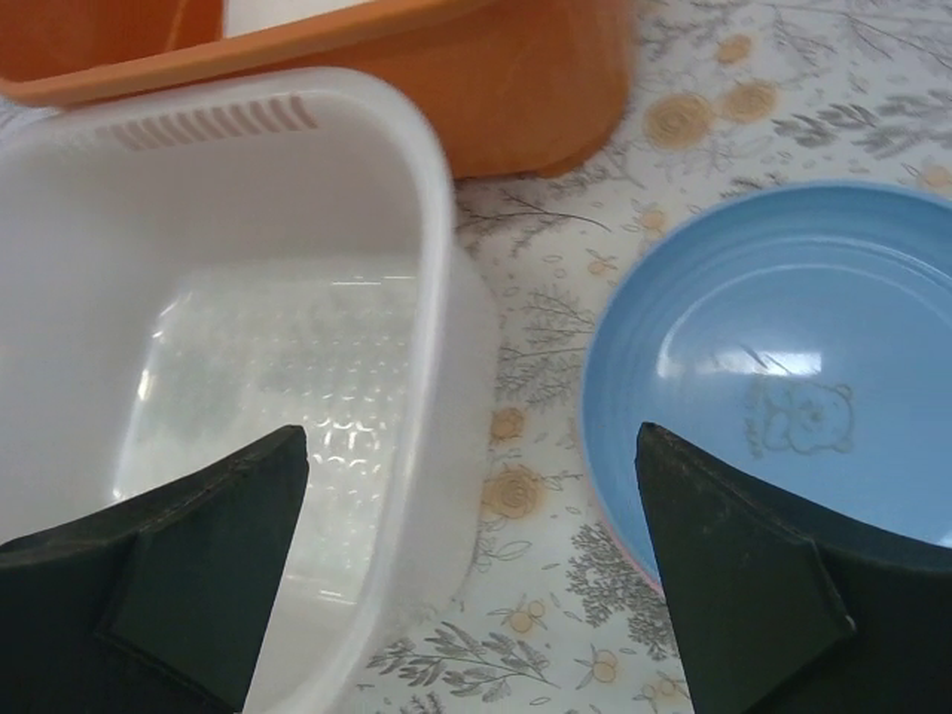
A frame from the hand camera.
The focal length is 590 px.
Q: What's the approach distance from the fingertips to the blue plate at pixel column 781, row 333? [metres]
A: Approx. 0.102 metres.
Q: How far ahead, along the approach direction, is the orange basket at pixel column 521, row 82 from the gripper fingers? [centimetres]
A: It's 19.6 centimetres.
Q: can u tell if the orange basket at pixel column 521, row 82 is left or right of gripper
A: That's right.
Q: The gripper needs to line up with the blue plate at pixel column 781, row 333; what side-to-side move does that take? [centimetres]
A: From here, 14.2 centimetres right.
